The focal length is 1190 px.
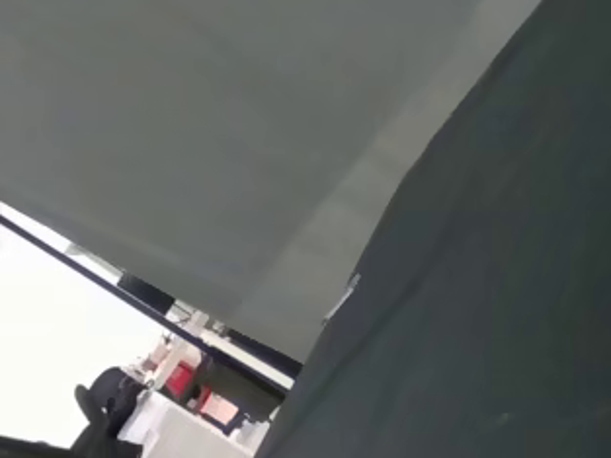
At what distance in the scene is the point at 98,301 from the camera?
260.09 inches

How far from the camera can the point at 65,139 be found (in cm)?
186.5

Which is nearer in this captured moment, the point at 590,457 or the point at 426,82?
the point at 590,457

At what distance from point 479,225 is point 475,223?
0.044 ft

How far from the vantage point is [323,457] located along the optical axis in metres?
0.545

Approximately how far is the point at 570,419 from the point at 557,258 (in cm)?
10.5

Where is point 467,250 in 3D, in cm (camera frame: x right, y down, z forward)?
(7.2, 1.0, 52.5)

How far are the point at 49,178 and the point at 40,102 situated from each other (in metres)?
0.183

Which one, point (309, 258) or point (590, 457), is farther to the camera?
point (309, 258)

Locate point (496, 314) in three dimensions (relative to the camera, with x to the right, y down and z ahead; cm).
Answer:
(6.5, 2.9, 40.4)

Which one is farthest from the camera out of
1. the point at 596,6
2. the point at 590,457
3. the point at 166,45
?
the point at 166,45

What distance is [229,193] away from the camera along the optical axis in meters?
1.948

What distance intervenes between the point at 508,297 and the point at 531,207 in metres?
0.065

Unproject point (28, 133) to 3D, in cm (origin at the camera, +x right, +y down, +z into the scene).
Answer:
(-42.3, -14.8, 185.5)

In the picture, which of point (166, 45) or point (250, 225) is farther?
point (250, 225)

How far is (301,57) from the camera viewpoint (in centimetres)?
168.4

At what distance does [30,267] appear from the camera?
6.652 metres

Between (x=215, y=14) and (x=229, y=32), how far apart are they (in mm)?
37

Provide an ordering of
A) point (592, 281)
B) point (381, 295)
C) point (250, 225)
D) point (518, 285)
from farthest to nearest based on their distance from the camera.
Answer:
point (250, 225), point (381, 295), point (518, 285), point (592, 281)

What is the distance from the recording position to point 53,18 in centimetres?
164.9

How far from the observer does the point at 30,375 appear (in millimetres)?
6384

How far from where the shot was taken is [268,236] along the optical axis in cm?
203.7

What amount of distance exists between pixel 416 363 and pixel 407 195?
39.2 cm
